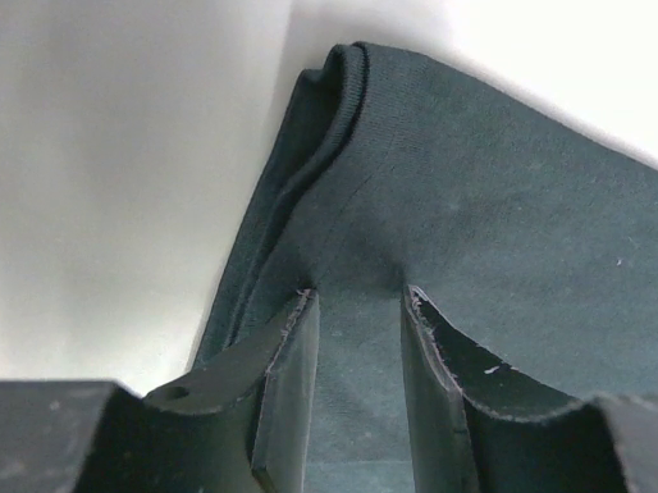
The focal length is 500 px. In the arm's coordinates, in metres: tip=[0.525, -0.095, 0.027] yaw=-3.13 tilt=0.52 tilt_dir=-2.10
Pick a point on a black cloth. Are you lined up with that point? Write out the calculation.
Black cloth: pixel (513, 220)
Spot straight below the gripper: (354, 294)
Error right in the image ≈ 0.048 m
Error up in the image ≈ 0.019 m
Image right, in the arm's axes = (cos(yaw), sin(yaw)) = (cos(-3.13), sin(-3.13)) = (-1.000, -0.012)
Image up, in the arm's axes = (-sin(yaw), cos(yaw)) = (0.012, -1.000)
Move = error right × image right + error up × image up = 0.048 × (-1.000, -0.012) + 0.019 × (0.012, -1.000) = (-0.048, -0.020) m
New position = tip + move = (0.525, -0.095) + (-0.048, -0.020) = (0.477, -0.115) m
Distance to move = √((-0.048)² + (-0.020)²) = 0.052 m
Lined up (within 0.02 m)? 0.052 ≥ 0.02, so no
